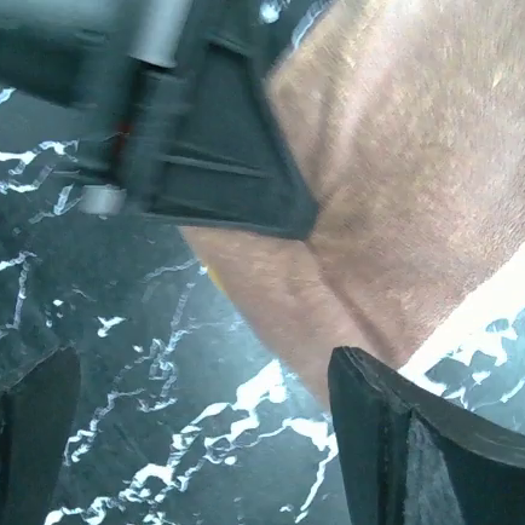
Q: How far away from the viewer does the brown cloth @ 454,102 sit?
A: 19.3cm
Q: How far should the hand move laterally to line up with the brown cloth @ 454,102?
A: Right by 9.2cm
